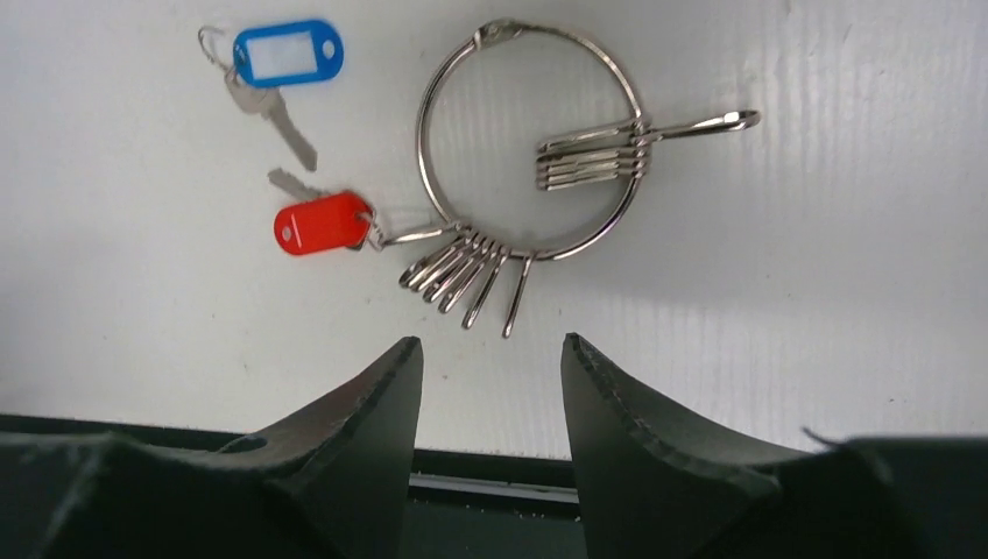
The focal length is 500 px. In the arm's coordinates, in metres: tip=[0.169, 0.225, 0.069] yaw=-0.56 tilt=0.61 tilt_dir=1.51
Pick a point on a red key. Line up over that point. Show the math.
Red key: pixel (320, 224)
Where the gripper would land: (537, 281)
Gap right in the image ≈ -0.092 m
Gap up in the image ≈ 0.019 m
Image right, in the arm's axes = (cos(yaw), sin(yaw)) = (cos(-0.56), sin(-0.56)) = (0.847, -0.531)
Image up, in the arm's axes = (-sin(yaw), cos(yaw)) = (0.531, 0.847)
Move = gap right · image right + gap up · image up = -0.092 · (0.847, -0.531) + 0.019 · (0.531, 0.847) = (-0.068, 0.065) m
Target = tip + move = (0.169, 0.225) + (-0.068, 0.065) = (0.101, 0.290) m
Length of the move = √((-0.068)² + 0.065²) = 0.094 m
Lined up already (within 0.02 m)? 0.094 ≥ 0.02, so no
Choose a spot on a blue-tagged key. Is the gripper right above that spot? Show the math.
Blue-tagged key: pixel (289, 52)
Where the gripper would land: (537, 281)
Gap right in the image ≈ -0.103 m
Gap up in the image ≈ 0.087 m
Image right, in the arm's axes = (cos(yaw), sin(yaw)) = (cos(-0.56), sin(-0.56)) = (0.847, -0.531)
Image up, in the arm's axes = (-sin(yaw), cos(yaw)) = (0.531, 0.847)
Move = gap right · image right + gap up · image up = -0.103 · (0.847, -0.531) + 0.087 · (0.531, 0.847) = (-0.041, 0.128) m
Target = tip + move = (0.169, 0.225) + (-0.041, 0.128) = (0.128, 0.353) m
Length of the move = √((-0.041)² + 0.128²) = 0.134 m
Lined up (within 0.02 m)? 0.134 ≥ 0.02, so no
